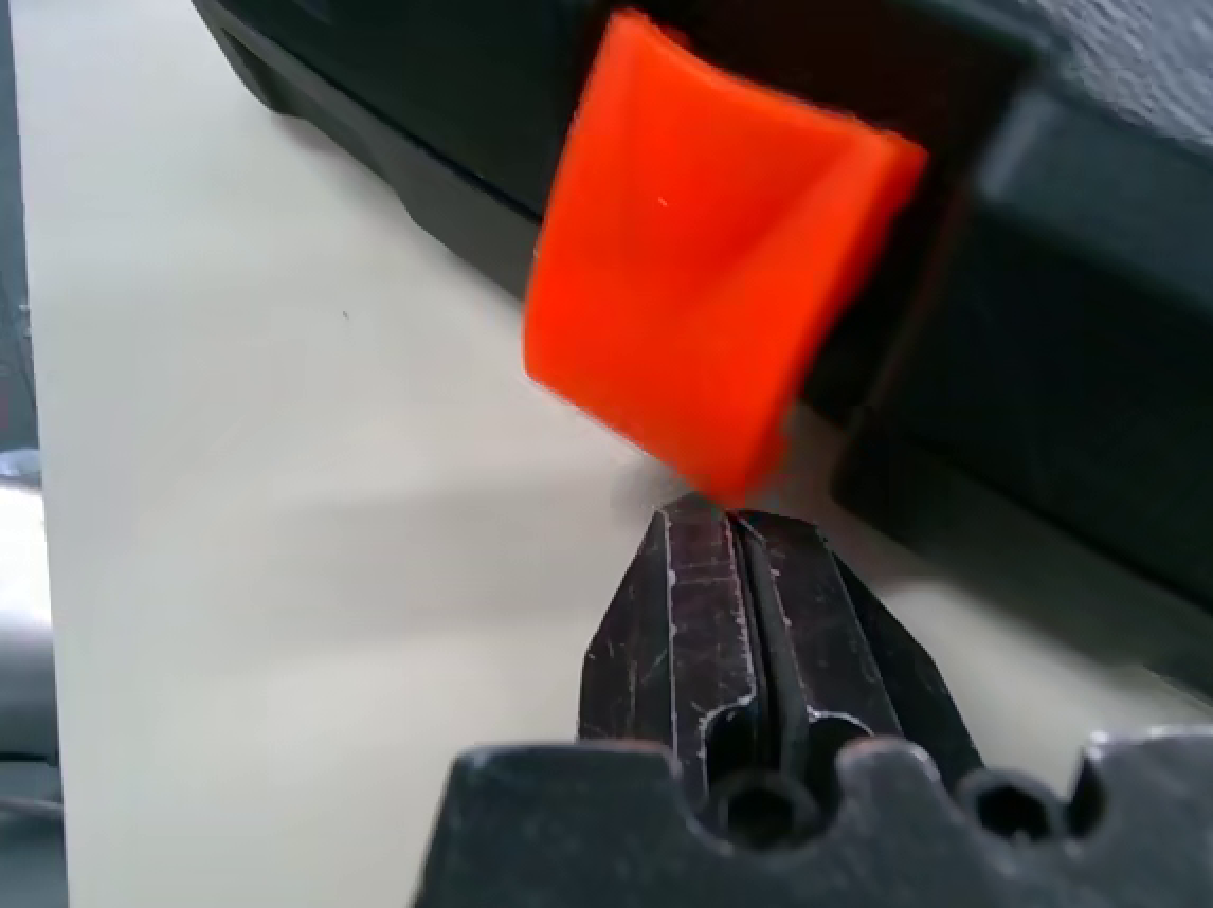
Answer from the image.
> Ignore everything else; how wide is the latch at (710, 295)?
Close to 2.9 centimetres.
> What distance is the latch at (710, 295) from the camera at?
Depth: 7.6 centimetres.
